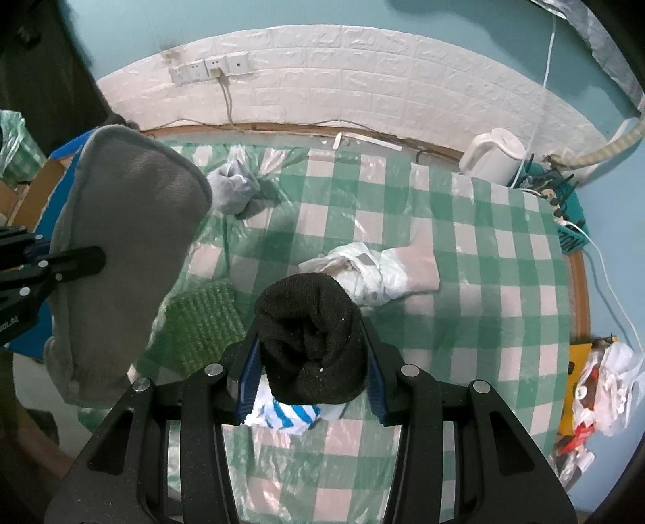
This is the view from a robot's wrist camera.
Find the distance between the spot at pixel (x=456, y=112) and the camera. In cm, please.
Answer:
57.1 centimeters
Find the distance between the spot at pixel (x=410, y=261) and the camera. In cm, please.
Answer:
20.5 centimeters
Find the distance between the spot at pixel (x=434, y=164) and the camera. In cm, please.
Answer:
73.0 centimeters
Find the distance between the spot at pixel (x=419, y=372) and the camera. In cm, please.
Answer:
7.0 centimeters
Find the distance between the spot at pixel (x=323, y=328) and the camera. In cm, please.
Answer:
9.2 centimeters
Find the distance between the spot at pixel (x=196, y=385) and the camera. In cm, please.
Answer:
6.4 centimeters
